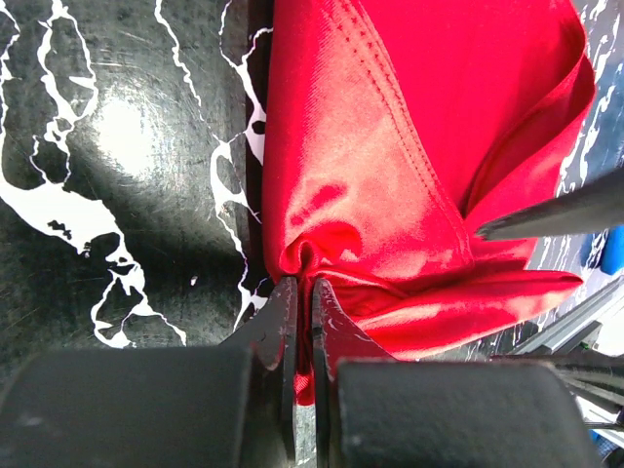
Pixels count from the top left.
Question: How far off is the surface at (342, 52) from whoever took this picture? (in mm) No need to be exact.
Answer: 120

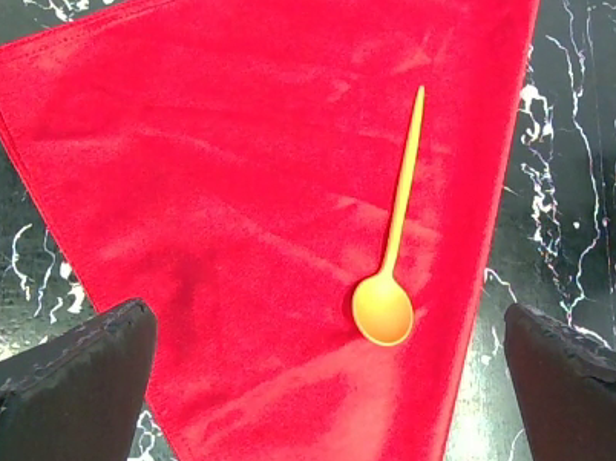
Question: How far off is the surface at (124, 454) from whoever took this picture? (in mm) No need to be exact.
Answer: 129

